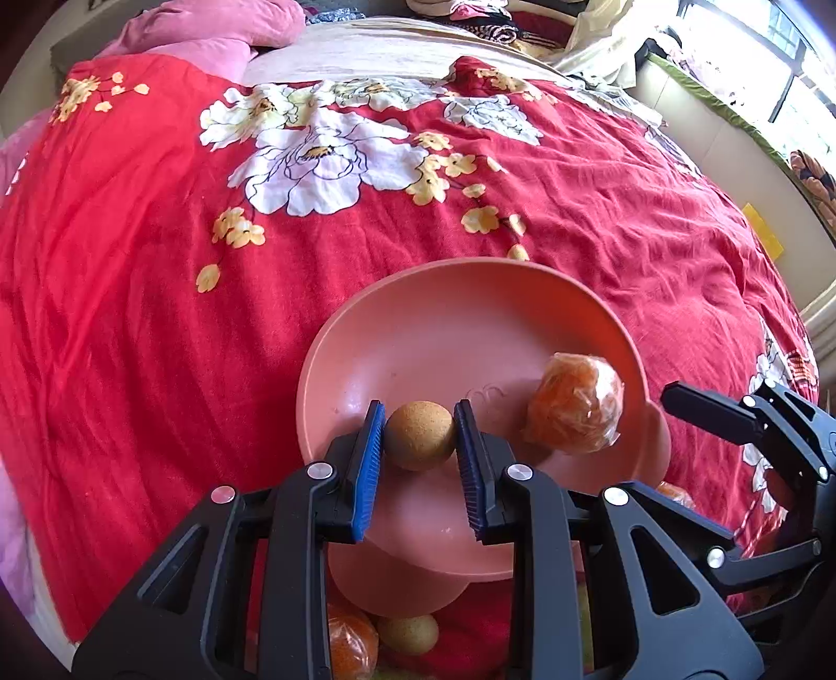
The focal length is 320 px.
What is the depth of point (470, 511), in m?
0.079
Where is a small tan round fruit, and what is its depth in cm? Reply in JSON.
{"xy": [418, 435], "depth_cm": 10.4}
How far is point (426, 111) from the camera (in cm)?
25.8
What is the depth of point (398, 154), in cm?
21.1
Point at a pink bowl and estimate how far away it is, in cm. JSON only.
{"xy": [366, 335], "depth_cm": 13.2}
